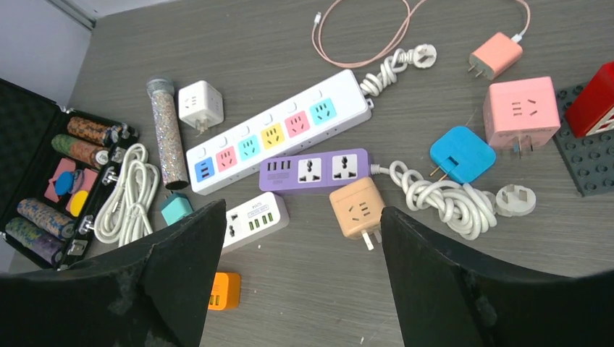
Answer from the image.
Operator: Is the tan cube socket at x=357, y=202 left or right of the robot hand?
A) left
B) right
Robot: B)
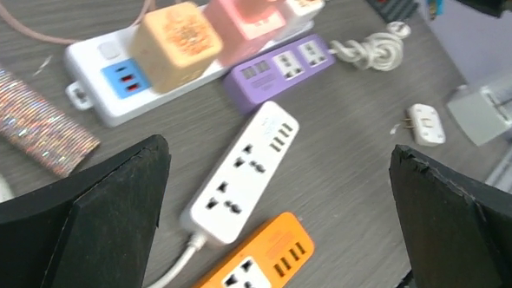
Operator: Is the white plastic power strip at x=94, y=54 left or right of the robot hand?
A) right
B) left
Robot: B)
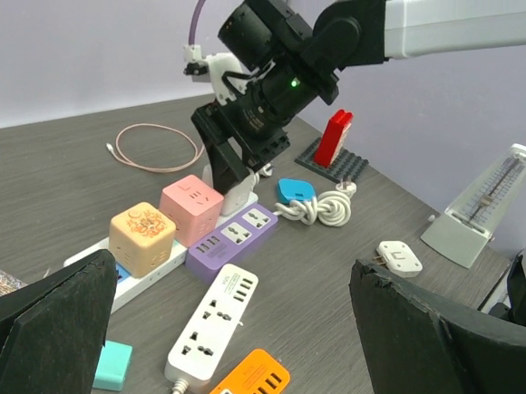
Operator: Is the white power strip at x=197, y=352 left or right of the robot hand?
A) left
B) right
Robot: A)
